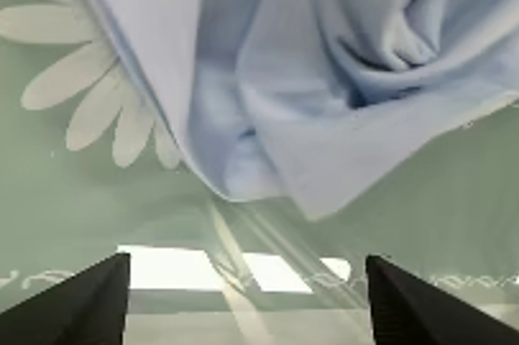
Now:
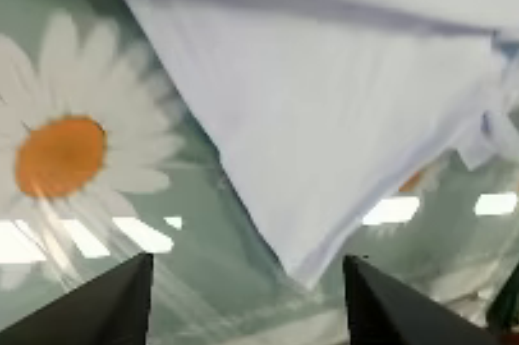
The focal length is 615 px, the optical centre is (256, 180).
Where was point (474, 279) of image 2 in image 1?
out of view
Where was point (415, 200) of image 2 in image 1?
out of view
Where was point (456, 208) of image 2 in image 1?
out of view
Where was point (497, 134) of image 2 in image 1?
out of view
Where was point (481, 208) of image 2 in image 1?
out of view
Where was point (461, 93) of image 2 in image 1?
out of view
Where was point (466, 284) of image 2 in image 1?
out of view
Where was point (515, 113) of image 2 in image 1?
out of view
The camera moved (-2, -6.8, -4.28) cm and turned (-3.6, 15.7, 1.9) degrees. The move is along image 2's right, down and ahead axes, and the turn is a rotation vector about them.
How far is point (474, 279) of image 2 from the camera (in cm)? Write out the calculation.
Same point in image 1: out of view, so can't triangulate
Estimated depth ~ 75.9 cm
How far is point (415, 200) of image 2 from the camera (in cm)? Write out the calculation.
Same point in image 1: out of view, so can't triangulate
Estimated depth ~ 50.7 cm
